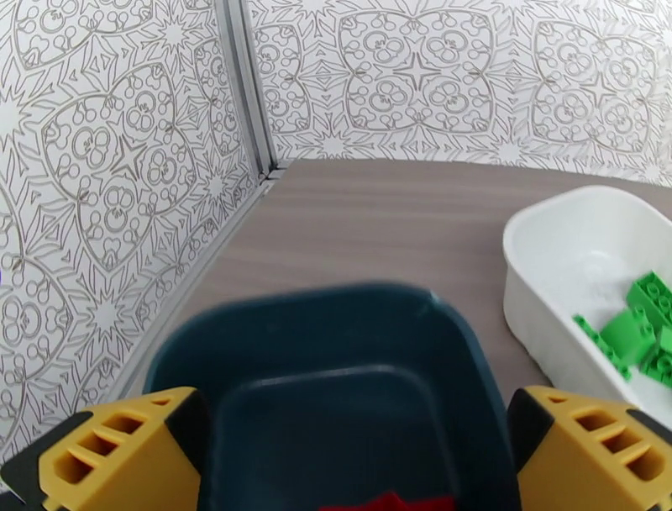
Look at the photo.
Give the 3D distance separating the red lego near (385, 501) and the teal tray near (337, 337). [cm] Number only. 9.9
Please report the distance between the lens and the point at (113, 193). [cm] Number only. 27.4
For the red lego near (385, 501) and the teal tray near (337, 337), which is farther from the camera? teal tray
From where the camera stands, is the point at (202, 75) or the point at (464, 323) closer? point at (464, 323)
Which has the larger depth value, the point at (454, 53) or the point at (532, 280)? point at (454, 53)
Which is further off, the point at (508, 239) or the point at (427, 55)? point at (427, 55)
